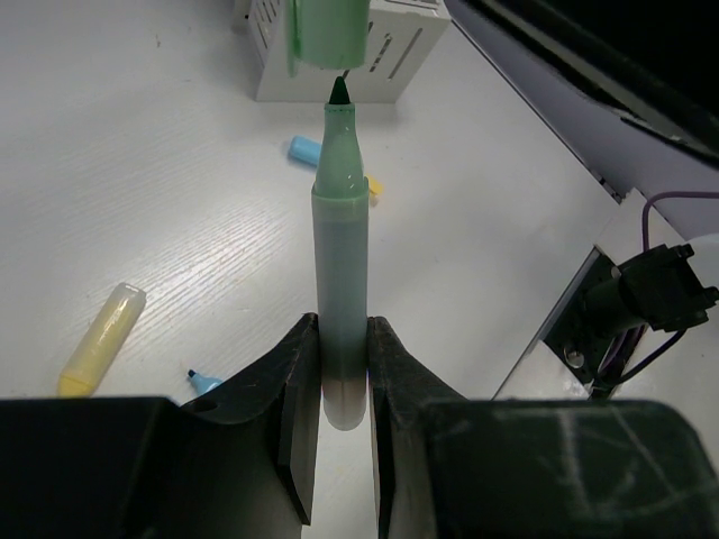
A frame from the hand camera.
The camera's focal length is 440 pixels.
farther from camera: pixel <91, 33> than pixel <469, 167>?
(A) No
(B) Yes
Answer: (A) No
I wonder if pixel <515, 347> is further away from the camera than pixel <158, 508>.
(A) Yes
(B) No
Answer: (A) Yes
What's the distance from my viewpoint to pixel <547, 173>?
(A) 12 in
(B) 25 in
(C) 6 in
Answer: (B) 25 in
